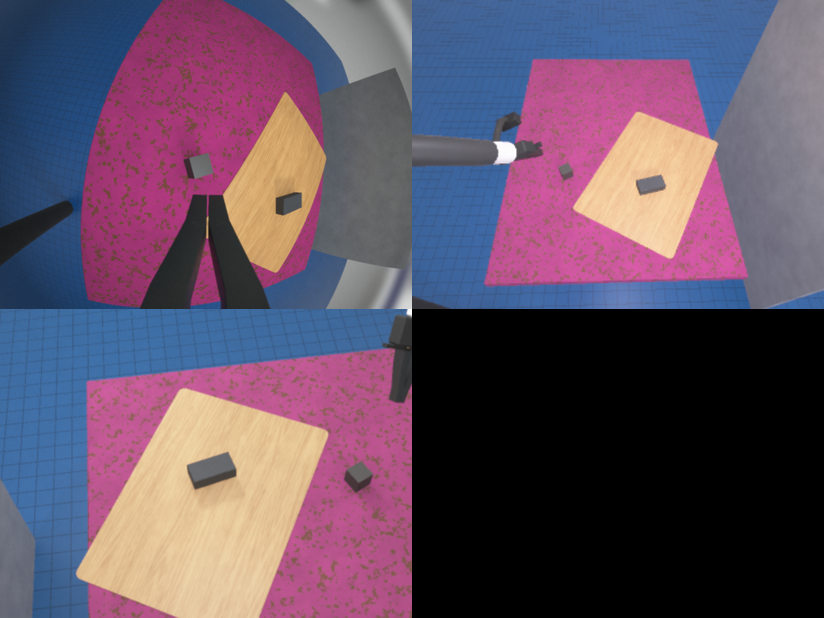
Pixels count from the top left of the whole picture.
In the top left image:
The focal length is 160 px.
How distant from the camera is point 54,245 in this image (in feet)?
1.816

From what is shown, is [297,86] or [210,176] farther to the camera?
[297,86]

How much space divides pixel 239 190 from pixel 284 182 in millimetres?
146

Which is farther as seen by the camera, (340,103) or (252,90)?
(340,103)

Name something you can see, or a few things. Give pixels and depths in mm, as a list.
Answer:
- block (288, 203): 335 mm
- cube (198, 166): 249 mm

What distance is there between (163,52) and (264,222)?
1.429 feet

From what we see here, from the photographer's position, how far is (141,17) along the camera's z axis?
912mm

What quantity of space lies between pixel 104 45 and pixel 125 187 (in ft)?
3.812

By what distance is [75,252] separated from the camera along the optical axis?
614mm

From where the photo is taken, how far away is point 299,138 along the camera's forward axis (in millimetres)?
419

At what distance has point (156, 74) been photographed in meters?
0.267

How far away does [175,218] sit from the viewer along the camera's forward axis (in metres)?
0.258

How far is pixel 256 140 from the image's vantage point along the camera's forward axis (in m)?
0.345

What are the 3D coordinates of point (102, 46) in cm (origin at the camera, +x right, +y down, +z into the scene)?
(-73.3, -77.0, 78.6)

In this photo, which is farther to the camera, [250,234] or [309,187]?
[309,187]

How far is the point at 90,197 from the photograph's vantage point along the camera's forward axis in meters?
0.204

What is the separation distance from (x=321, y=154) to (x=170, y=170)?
520 mm

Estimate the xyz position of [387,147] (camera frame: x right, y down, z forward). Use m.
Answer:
(0.803, -0.029, 0.379)
